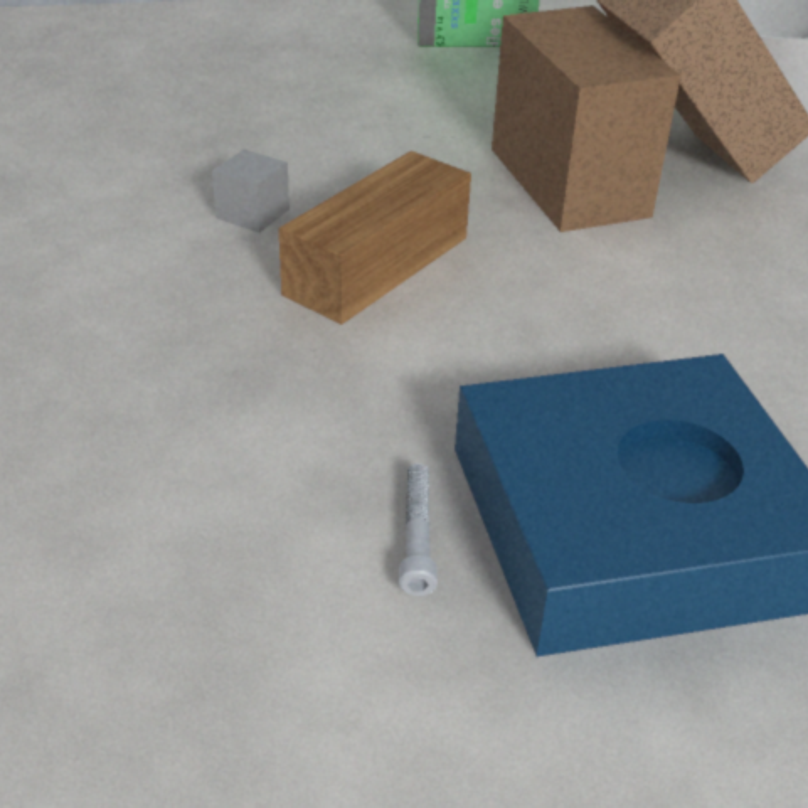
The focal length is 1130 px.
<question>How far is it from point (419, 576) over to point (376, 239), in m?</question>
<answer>0.17</answer>
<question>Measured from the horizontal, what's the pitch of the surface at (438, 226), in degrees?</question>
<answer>90</answer>
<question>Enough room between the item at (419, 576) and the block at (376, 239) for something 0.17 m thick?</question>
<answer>no</answer>
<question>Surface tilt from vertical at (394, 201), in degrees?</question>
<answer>90</answer>
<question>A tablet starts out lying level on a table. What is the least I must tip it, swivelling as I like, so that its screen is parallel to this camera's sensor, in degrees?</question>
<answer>50</answer>
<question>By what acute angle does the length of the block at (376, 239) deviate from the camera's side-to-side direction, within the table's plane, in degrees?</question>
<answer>52</answer>
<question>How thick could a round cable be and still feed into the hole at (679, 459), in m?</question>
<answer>0.04</answer>
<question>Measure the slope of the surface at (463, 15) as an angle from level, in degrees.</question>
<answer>90</answer>
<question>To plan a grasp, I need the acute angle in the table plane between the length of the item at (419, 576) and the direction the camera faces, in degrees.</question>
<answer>1</answer>
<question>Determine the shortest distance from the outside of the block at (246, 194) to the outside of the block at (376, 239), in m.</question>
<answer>0.05</answer>
